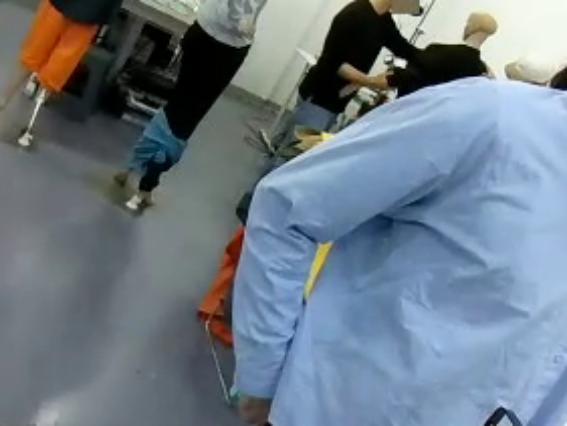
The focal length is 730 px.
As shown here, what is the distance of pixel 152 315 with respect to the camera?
2.791 meters

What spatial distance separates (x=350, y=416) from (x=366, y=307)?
12.6 centimetres

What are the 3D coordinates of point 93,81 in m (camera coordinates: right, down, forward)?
(-1.150, -0.818, 4.339)

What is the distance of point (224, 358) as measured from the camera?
2.776 metres

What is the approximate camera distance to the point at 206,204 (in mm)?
4034

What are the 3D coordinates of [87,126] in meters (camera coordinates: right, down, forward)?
(-1.140, -0.521, 4.173)

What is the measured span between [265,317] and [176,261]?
8.119ft

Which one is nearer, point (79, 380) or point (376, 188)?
point (376, 188)

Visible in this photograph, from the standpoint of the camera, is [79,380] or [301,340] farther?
[79,380]

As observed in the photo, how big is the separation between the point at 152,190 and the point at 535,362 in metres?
3.016

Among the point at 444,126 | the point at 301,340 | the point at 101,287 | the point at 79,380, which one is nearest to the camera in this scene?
the point at 444,126

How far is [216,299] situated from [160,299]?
23.1 cm

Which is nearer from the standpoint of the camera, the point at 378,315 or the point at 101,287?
the point at 378,315

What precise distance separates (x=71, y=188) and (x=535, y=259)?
2.917 metres

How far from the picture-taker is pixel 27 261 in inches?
104.45

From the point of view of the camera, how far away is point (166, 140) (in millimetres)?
3518

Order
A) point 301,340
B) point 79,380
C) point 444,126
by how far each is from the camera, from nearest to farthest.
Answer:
point 444,126
point 301,340
point 79,380

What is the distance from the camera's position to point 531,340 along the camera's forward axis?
2.527ft

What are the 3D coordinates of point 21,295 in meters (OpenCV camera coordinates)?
(-0.924, 0.286, 2.455)

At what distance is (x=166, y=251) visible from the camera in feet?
10.853

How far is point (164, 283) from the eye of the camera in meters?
3.048

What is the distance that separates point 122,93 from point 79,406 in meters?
2.858

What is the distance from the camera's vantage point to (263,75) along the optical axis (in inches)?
258.01
